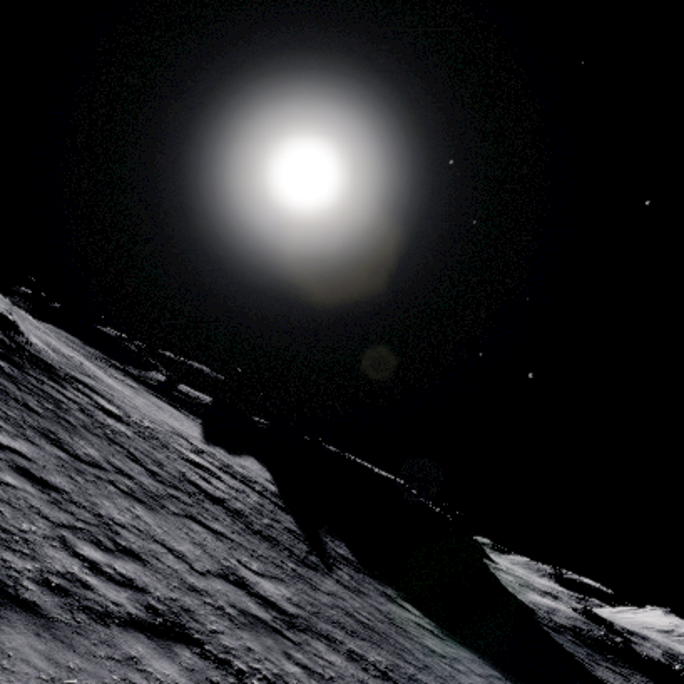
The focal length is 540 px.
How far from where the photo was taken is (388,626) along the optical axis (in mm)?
12987

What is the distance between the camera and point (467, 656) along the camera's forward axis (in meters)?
14.6

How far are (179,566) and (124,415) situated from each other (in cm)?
1200

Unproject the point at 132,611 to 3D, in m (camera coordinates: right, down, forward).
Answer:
(-2.72, 3.58, 6.92)

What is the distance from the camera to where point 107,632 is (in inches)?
242

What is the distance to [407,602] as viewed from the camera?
55.8ft

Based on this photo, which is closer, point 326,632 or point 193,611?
point 193,611

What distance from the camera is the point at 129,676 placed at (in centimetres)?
555

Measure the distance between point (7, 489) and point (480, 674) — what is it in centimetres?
1238

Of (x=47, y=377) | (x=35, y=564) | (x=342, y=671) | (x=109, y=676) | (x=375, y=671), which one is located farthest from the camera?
(x=47, y=377)

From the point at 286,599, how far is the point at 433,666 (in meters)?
4.33

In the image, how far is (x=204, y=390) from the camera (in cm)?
5012

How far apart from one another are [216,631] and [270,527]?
28.3 ft

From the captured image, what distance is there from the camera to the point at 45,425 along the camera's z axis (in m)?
13.1

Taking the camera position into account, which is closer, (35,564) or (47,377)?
(35,564)

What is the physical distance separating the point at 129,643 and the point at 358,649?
18.3 feet

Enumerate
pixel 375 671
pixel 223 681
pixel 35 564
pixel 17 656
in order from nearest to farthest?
pixel 17 656, pixel 223 681, pixel 35 564, pixel 375 671

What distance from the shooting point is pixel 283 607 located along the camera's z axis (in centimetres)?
1008

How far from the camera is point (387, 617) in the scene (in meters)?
13.7

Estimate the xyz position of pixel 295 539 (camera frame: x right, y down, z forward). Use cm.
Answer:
(-145, 637, 1655)

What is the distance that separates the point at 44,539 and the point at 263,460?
76.4ft

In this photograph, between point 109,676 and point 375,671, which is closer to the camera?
point 109,676

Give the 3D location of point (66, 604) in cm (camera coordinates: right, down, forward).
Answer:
(-321, 312, 627)
